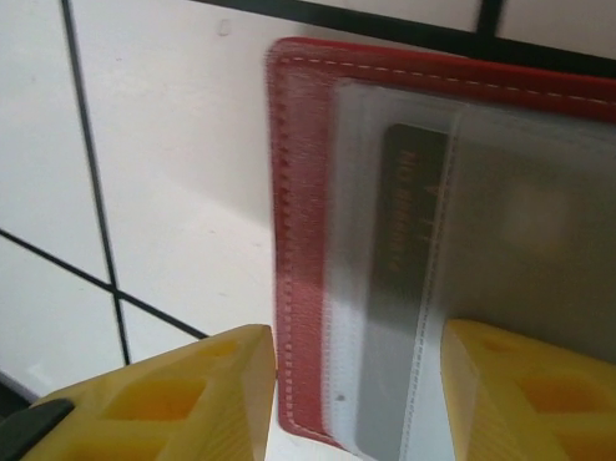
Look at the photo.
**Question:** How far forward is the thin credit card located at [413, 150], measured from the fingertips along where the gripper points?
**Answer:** About 0.6 centimeters along the axis.

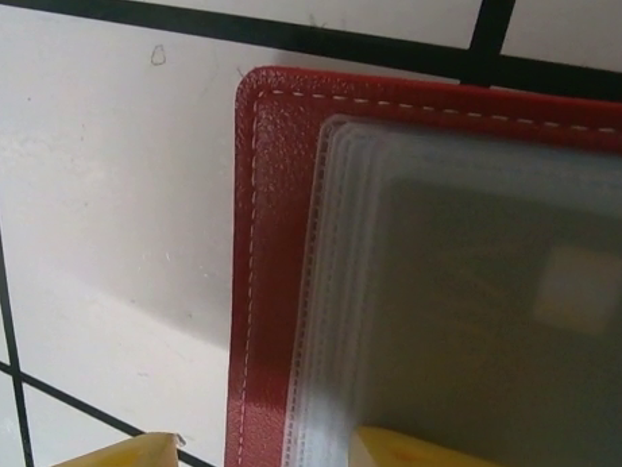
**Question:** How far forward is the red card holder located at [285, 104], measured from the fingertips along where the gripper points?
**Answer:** About 1.5 centimeters along the axis.

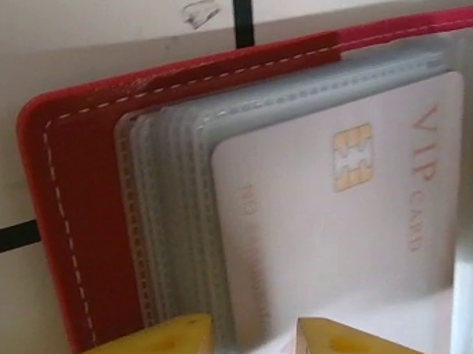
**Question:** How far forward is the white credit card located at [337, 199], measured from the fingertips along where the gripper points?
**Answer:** About 1.4 centimeters along the axis.

